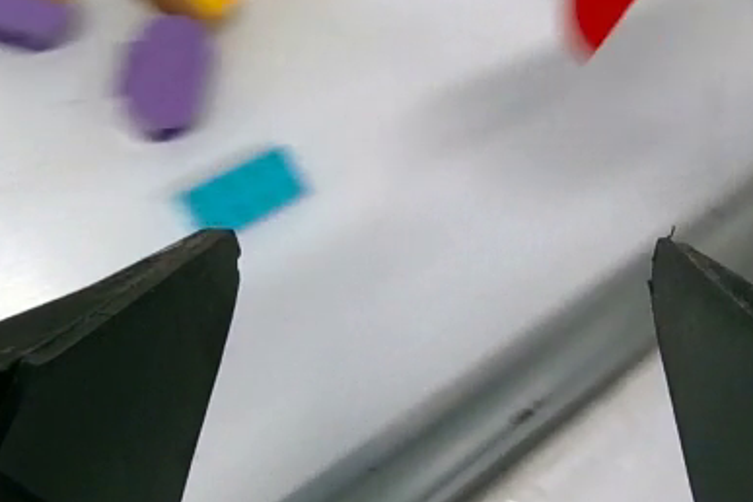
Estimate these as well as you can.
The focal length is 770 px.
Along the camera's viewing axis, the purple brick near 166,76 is 39.4 centimeters out.
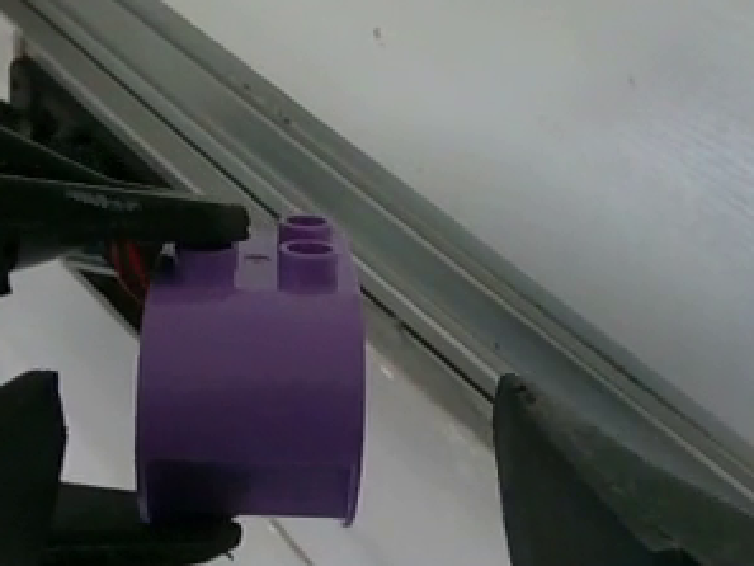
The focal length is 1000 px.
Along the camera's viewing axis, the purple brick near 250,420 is 13.6 centimeters out.
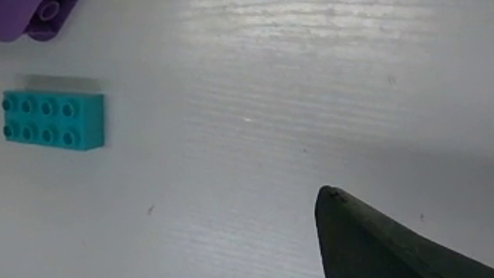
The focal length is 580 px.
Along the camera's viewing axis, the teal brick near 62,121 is 33.3 centimeters out.
